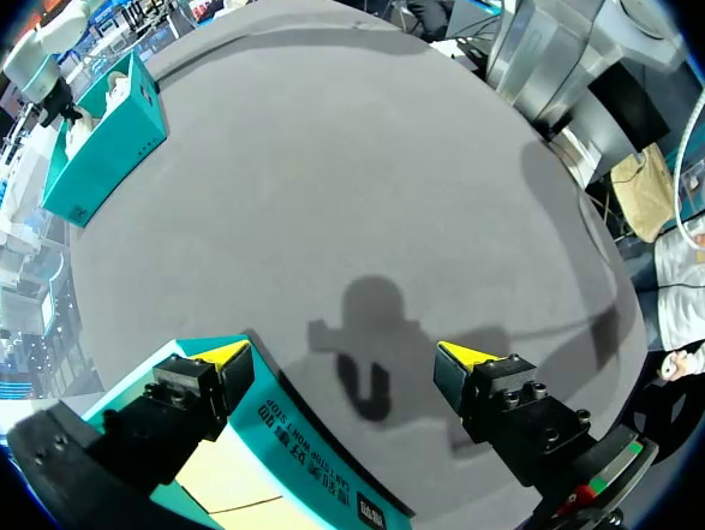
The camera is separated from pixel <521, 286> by 30 cm.
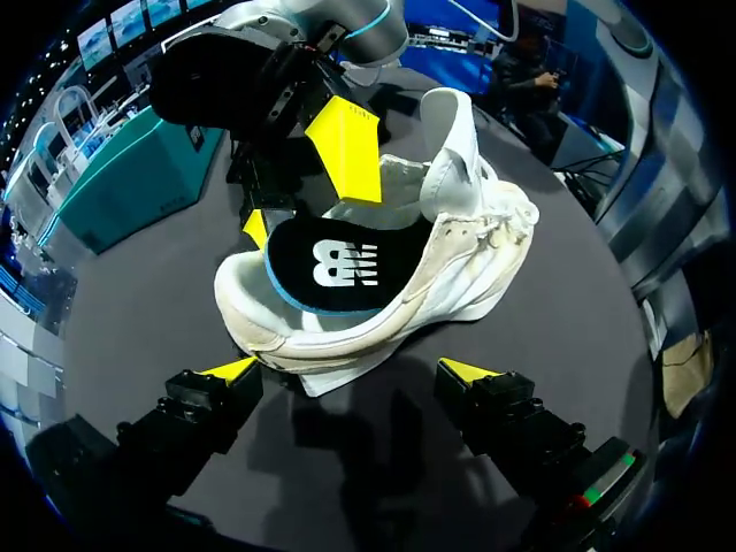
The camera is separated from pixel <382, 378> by 18 cm.
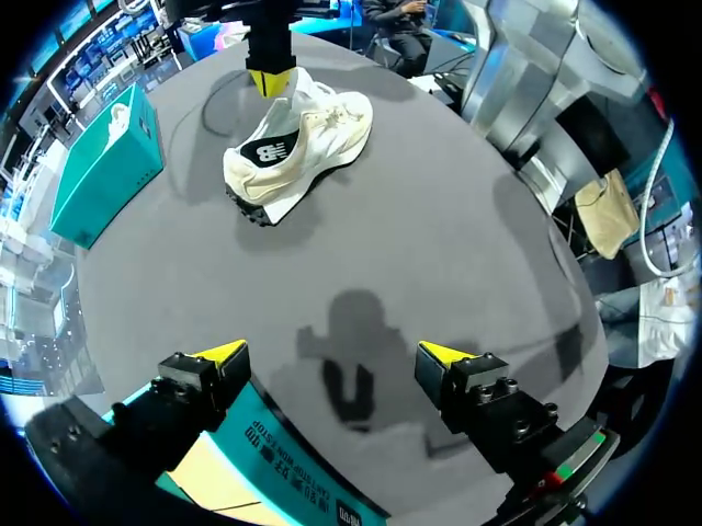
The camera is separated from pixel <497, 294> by 30 cm.
